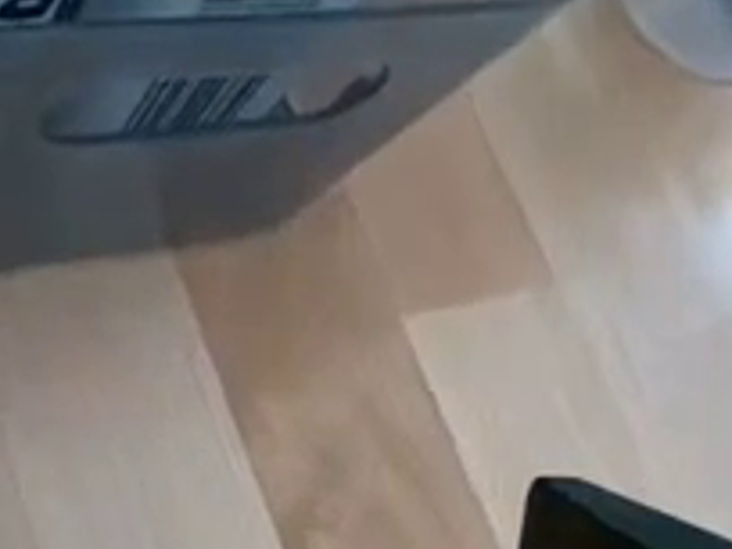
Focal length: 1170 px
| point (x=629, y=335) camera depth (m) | 0.297 |
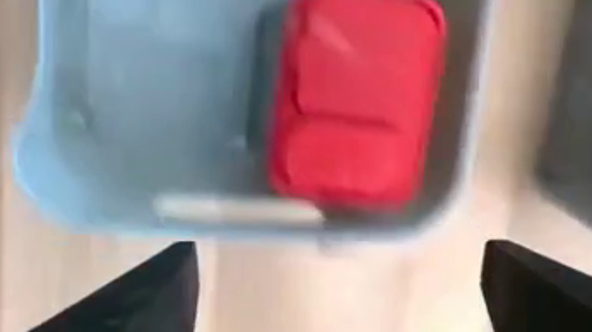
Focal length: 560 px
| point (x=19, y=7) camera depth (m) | 0.224 |
